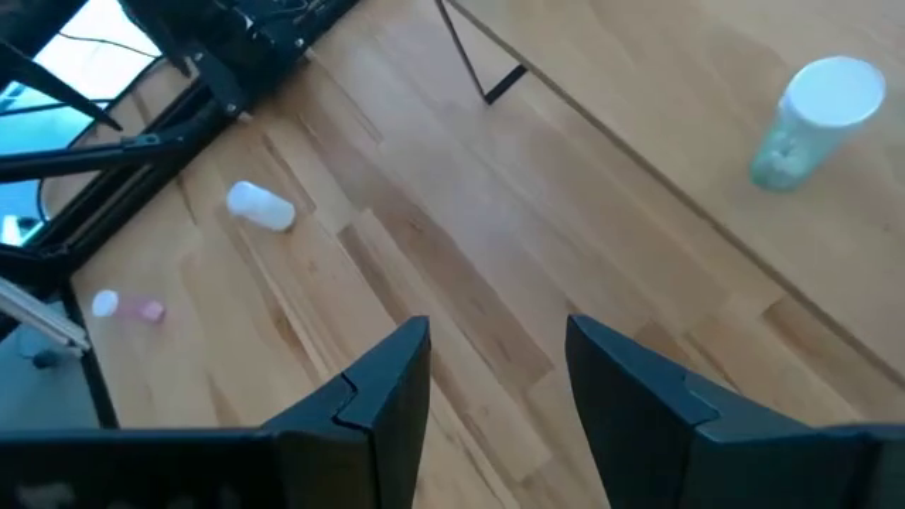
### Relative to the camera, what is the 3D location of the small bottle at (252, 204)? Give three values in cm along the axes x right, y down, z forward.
-19.8, -4.8, 42.9

